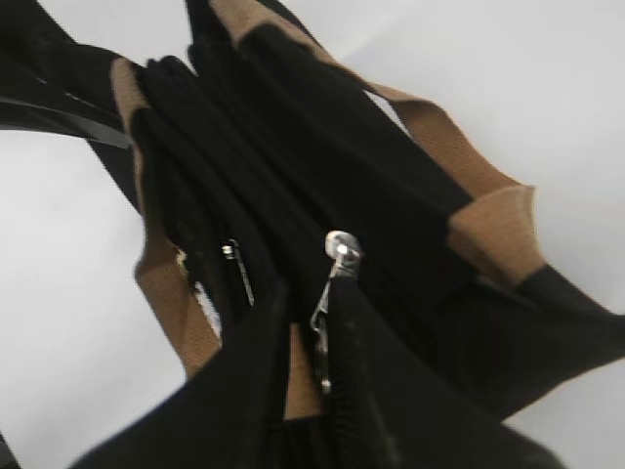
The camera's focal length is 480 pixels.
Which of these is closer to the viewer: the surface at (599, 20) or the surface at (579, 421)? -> the surface at (579, 421)
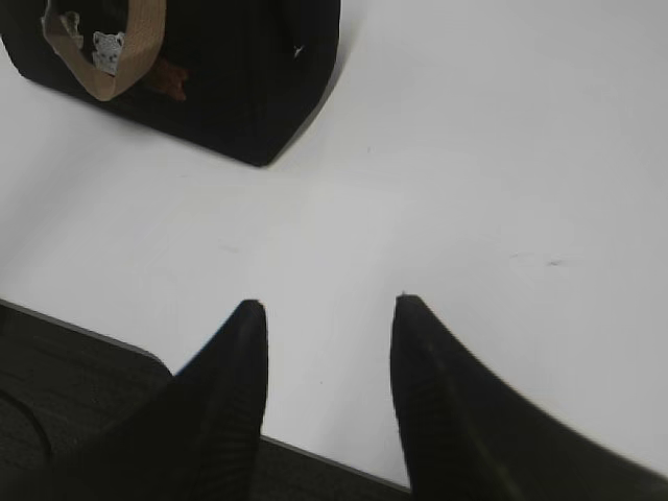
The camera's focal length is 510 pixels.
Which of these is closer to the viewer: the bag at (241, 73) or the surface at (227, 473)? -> the surface at (227, 473)
